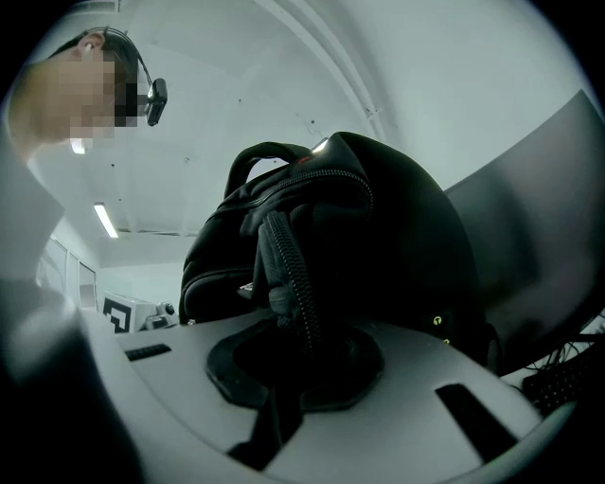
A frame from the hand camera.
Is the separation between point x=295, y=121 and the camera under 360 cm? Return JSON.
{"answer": true}
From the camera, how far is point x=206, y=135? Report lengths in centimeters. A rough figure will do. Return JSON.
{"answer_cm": 157}
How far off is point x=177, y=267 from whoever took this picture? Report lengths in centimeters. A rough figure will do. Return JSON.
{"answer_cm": 318}
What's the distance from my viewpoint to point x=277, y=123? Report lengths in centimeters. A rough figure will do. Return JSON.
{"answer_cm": 182}
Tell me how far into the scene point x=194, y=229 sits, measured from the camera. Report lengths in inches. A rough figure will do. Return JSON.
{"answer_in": 138}
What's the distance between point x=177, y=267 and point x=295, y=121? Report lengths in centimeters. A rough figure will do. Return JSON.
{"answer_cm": 445}
